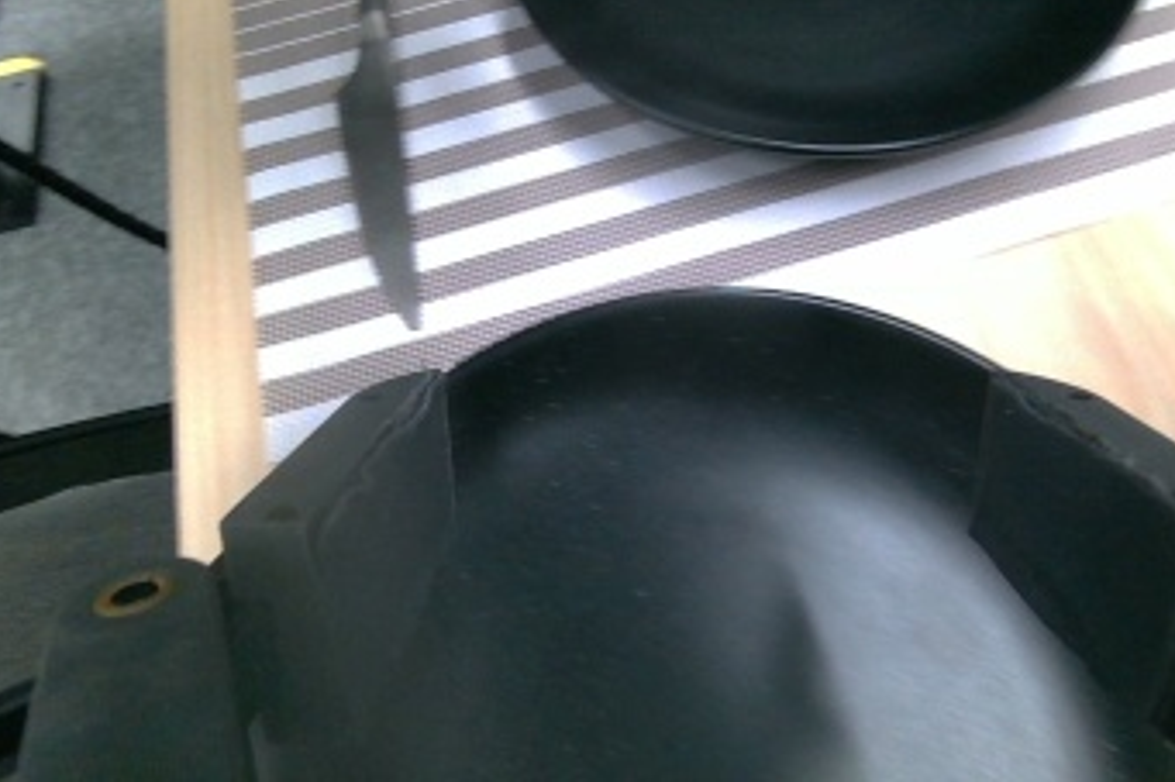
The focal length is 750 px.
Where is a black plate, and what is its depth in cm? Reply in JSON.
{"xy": [814, 53], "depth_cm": 24.5}
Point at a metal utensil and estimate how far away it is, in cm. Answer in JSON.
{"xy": [363, 98], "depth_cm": 25.8}
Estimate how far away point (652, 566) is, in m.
0.175
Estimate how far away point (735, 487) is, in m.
0.180
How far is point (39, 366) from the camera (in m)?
0.973
